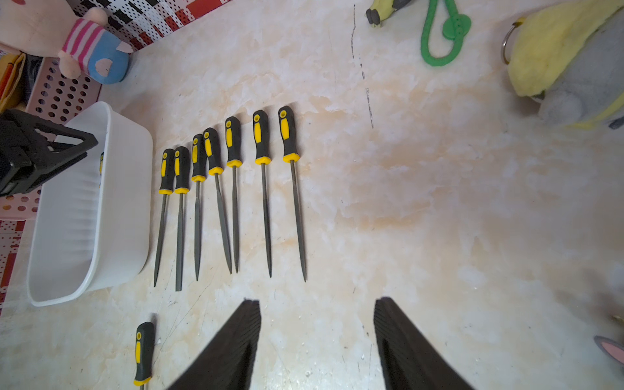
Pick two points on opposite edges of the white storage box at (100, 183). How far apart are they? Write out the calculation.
Real size ≈ 21.3 cm
Opposite edges: (82, 293), (113, 111)
Size in the image = √((113 − 82)² + (293 − 111)²) = 185 px
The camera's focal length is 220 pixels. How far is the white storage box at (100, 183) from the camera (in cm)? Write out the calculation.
Depth = focal length × real size / size in the image = 220 × 21.3 / 185 = 25.3 cm
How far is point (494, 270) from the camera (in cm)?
15.9
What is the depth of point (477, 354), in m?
0.15
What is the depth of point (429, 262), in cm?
17.5
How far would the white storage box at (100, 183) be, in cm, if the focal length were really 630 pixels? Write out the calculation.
Depth = focal length × real size / size in the image = 630 × 21.3 / 185 = 72.5 cm
